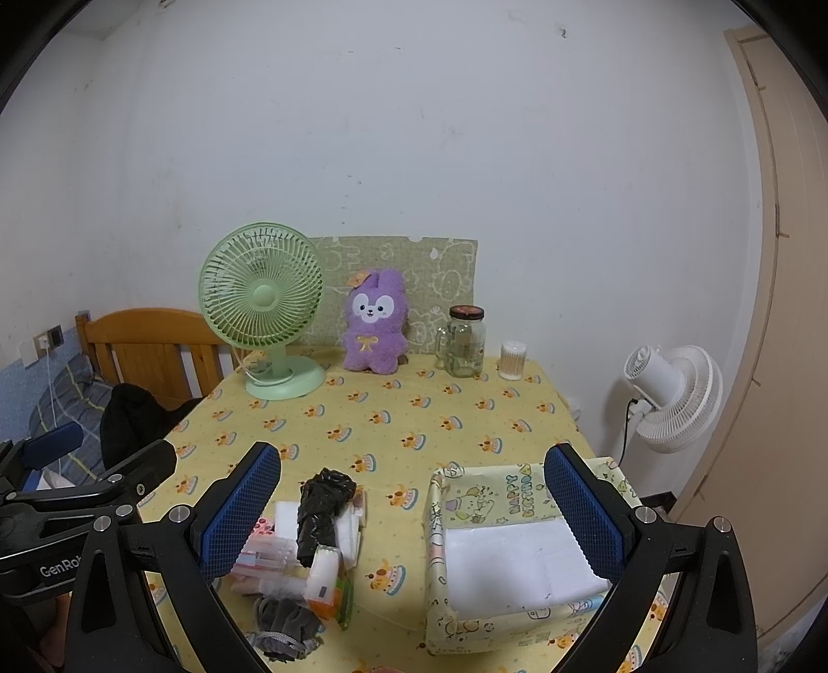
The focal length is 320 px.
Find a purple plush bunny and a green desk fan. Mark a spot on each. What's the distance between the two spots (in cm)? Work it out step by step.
Purple plush bunny: at (375, 342), depth ~ 65.2 cm
Green desk fan: at (260, 281), depth ~ 44.2 cm
Gap across the image ~ 18.1 cm
Depth gap = 65.2 - 44.2 = 21.0 cm
Straight-line distance = sqrt(gap across the image**2 + depth gap**2) = sqrt(18.1**2 + 21.0**2) = 27.7 cm
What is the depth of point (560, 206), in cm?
62.4
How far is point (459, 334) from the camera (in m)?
0.639
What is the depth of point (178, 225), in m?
0.659
